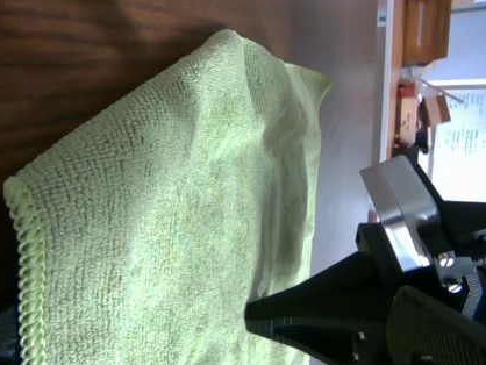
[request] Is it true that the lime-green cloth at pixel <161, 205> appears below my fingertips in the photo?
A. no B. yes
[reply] A.
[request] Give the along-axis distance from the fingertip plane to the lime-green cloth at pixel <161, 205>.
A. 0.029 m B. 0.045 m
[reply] B.
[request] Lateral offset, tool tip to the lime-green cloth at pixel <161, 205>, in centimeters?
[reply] 1.7 cm left
